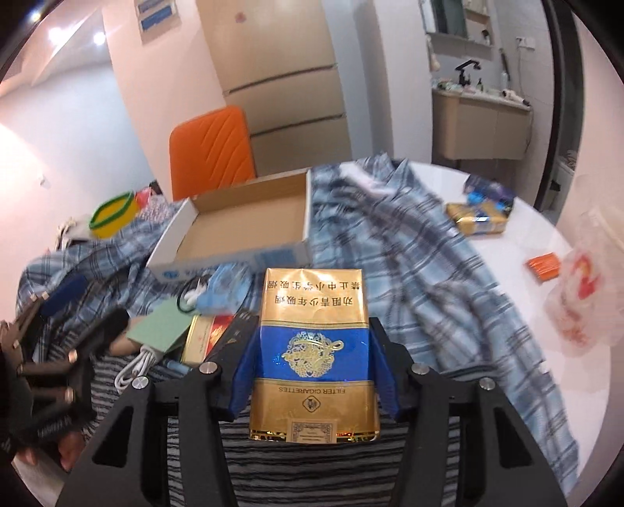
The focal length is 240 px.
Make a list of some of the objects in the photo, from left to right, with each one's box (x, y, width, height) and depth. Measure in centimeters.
- green yellow basket: [89, 192, 50, 47], 39.7 cm
- white cable: [114, 345, 49, 49], 18.2 cm
- open cardboard box: [147, 169, 164, 113], 36.9 cm
- orange chair: [169, 106, 87, 94], 64.3 cm
- white cable: [183, 278, 24, 30], 25.9 cm
- blue plastic pouch: [196, 263, 56, 52], 24.0 cm
- gold foil package: [446, 200, 62, 36], 25.7 cm

